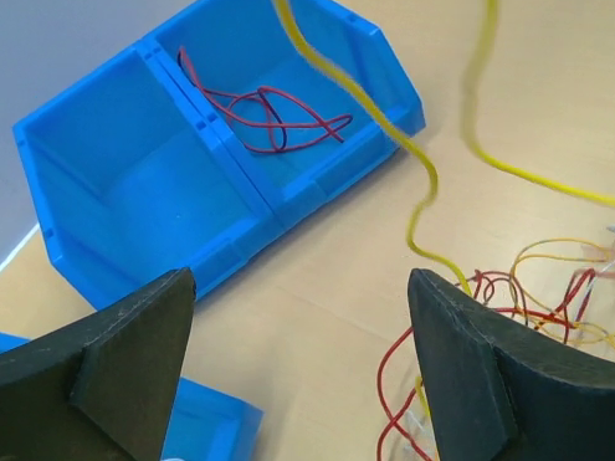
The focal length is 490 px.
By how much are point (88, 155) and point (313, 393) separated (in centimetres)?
34.7

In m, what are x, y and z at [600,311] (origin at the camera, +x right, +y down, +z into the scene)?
(0.196, 0.054, 0.319)

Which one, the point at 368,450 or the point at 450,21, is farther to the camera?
the point at 450,21

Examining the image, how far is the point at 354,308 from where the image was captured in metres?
0.378

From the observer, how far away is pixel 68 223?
15.92 inches

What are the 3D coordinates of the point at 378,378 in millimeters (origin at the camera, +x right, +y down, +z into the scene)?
(50, 104, 343)

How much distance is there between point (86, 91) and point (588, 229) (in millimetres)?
461

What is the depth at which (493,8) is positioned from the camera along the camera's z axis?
1.615ft

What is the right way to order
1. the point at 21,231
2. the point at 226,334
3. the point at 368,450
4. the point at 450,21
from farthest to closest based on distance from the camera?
the point at 21,231, the point at 450,21, the point at 226,334, the point at 368,450

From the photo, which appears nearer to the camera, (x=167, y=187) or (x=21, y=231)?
(x=167, y=187)

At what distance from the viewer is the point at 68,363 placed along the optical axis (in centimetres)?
8.0

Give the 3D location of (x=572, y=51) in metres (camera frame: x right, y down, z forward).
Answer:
(0.246, -0.166, 0.440)

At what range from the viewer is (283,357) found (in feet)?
1.233

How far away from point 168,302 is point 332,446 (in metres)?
0.244

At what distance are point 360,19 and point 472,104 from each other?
0.137 metres

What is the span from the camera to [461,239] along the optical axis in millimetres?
379

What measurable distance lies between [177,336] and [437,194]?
1.028 feet

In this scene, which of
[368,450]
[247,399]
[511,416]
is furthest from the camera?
[247,399]

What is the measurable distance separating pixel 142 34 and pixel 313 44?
236 mm

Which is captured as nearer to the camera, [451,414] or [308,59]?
[451,414]

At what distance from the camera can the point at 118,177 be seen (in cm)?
54.7

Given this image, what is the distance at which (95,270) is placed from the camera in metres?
0.383

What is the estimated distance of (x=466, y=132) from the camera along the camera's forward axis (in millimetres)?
431
